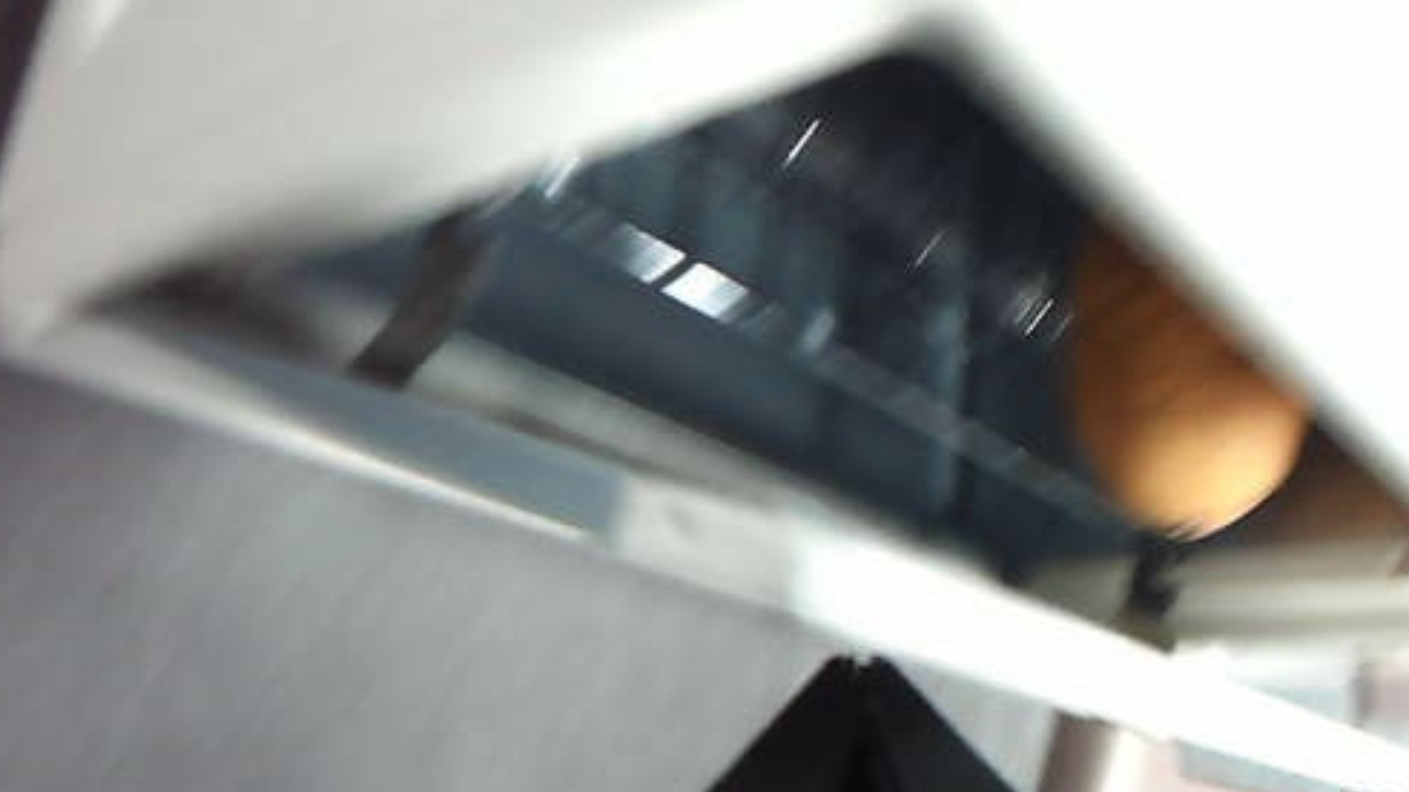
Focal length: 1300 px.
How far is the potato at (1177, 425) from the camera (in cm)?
30.4
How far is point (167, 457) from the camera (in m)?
0.26
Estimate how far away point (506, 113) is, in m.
0.13
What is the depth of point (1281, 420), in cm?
29.4
